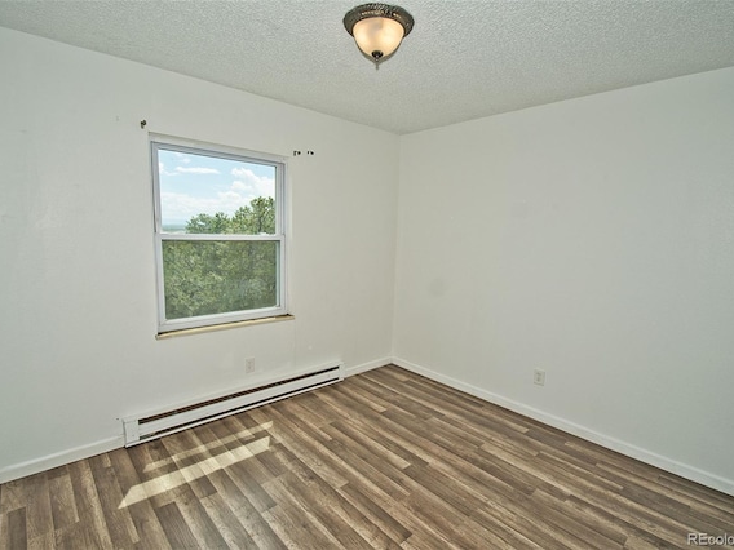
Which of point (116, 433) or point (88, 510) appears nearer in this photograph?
point (88, 510)

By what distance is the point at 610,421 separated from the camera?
8.86 feet

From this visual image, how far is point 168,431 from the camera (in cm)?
262

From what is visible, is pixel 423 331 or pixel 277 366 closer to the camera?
pixel 277 366

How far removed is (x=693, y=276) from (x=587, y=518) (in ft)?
5.10

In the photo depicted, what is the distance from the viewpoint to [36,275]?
2102 mm

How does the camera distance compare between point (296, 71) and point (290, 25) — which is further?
point (296, 71)

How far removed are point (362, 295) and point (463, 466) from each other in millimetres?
1879

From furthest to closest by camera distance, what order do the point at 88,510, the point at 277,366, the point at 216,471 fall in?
the point at 277,366 > the point at 216,471 > the point at 88,510

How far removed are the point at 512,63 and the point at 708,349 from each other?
2.07m

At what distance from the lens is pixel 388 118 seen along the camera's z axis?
3346mm

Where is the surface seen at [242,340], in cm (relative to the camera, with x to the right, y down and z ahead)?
(-101, 53, 300)

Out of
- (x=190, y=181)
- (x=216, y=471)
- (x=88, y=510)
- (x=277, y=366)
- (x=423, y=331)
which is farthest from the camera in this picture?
(x=423, y=331)

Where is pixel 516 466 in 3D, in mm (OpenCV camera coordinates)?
(963, 1243, 2439)

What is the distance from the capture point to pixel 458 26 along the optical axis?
1.78 meters

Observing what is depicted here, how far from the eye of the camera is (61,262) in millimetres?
2173

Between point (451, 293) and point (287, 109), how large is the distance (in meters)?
2.20

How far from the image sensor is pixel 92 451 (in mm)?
2354

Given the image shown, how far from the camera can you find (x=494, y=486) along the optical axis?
88.4 inches

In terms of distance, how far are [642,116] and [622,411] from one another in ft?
6.49

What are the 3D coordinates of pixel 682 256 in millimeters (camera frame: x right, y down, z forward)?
(1947, -115, 2353)

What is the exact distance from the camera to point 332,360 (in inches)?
143

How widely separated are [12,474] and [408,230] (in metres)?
3.52
